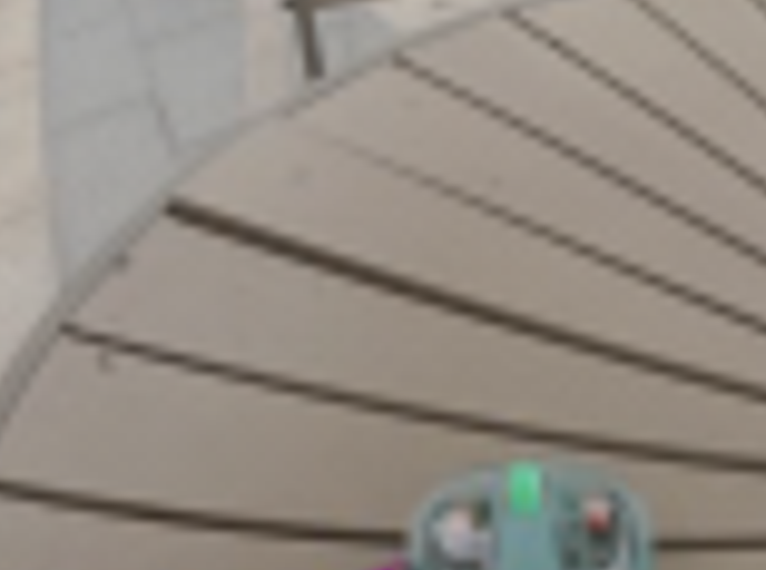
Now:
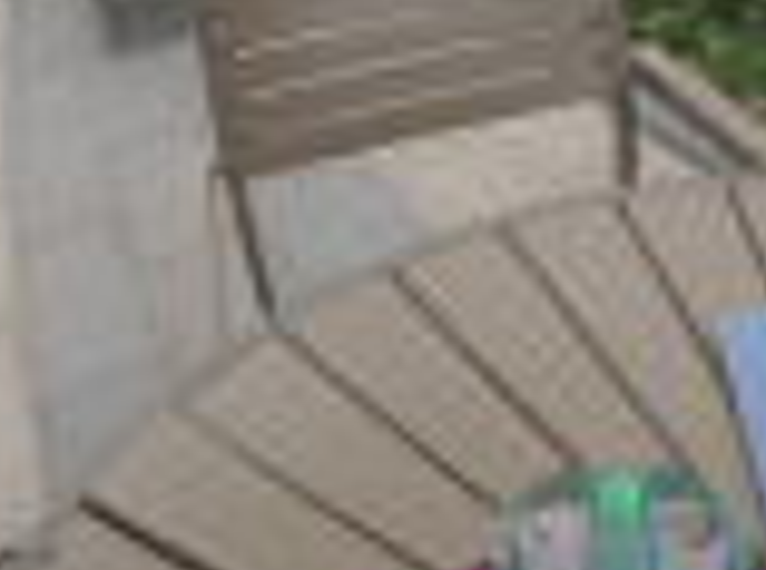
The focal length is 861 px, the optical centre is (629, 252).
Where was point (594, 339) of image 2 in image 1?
[722, 65]
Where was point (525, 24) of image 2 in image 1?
out of view
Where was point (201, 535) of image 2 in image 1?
[305, 220]
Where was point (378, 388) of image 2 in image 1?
[501, 96]
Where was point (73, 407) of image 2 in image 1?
[103, 283]
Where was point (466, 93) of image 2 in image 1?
out of view
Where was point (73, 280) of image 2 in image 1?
[107, 162]
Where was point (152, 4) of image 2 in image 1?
out of view
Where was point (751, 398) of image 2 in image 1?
out of view
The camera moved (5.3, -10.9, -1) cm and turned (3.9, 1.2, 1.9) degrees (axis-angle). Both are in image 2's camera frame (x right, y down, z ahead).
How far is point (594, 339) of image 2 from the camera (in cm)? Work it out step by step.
Match in image 1: (722, 65)
Lens distortion: small
With the camera's turn undone = (722, 65) rotated by (-3.9, -1.2, -1.9) degrees = (698, 123)
Shift in y = 123 − 339 = -216 px
Pixels from centre = 123 − 252 = -129 px
Depth = (focal length × move down − pixels from centre × move ahead) ÷ shift = (861 × (-10.9) − (-129) × (-1)) ÷ (-216) = (-9384.9 − 129) ÷ (-216) = -9513.9 ÷ (-216) = 44.0 cm
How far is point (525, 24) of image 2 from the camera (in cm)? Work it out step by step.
Match in image 1: out of view, so can't triangulate
Estimated depth ≈ 94.0 cm
